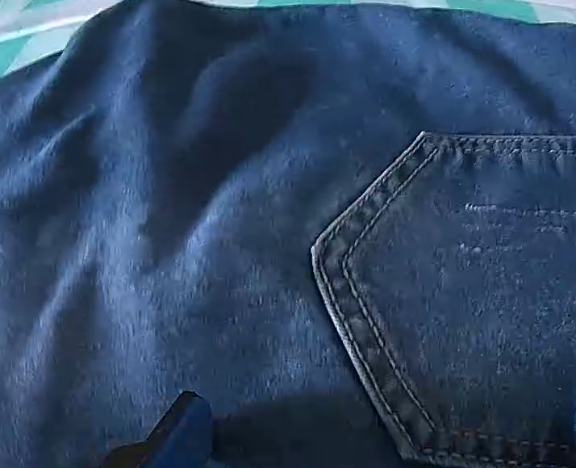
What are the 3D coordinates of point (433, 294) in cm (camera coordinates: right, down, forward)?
(4.0, 1.7, 13.2)

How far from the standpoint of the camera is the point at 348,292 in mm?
136

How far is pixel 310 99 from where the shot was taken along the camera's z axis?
0.191 meters

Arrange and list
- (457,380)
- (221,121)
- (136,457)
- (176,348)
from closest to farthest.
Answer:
(136,457), (457,380), (176,348), (221,121)

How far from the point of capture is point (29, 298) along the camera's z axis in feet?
0.502

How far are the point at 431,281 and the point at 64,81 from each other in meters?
0.186

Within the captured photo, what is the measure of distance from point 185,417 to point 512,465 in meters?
0.076

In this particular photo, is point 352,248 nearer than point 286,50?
Yes

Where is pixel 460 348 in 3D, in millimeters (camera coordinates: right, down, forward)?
(44, 30, 120)

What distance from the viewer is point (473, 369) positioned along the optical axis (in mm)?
116

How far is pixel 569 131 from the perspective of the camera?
0.526 ft

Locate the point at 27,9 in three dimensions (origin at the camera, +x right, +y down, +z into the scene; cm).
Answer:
(-23.4, -19.0, 35.6)

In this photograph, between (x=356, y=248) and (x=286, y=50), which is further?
(x=286, y=50)

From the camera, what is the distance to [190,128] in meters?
0.185

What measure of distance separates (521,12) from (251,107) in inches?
7.40

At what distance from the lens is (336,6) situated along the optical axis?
0.231 meters

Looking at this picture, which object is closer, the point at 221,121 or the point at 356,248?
the point at 356,248

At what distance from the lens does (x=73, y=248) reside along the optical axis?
0.527 feet

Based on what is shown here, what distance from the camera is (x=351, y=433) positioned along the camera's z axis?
111 millimetres

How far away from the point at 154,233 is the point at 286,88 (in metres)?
0.081

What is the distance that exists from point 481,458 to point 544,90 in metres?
0.145

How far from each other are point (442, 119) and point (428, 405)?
0.354 ft

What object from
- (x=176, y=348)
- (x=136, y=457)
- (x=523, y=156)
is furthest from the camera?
(x=523, y=156)
